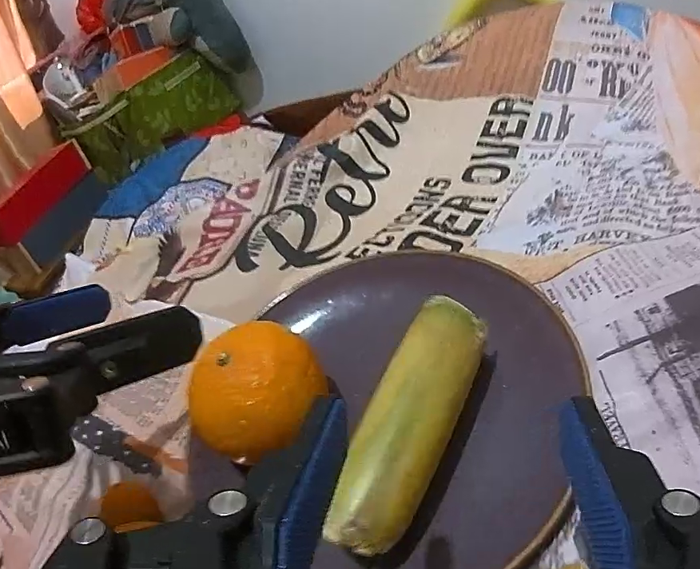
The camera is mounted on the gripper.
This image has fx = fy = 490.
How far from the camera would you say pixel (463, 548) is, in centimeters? 15.8 cm
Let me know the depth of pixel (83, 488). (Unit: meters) 0.245 m
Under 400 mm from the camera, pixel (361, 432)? yes
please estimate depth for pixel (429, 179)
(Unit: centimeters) 41.0 cm
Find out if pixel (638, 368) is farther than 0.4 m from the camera no
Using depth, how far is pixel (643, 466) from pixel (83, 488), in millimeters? 287 mm
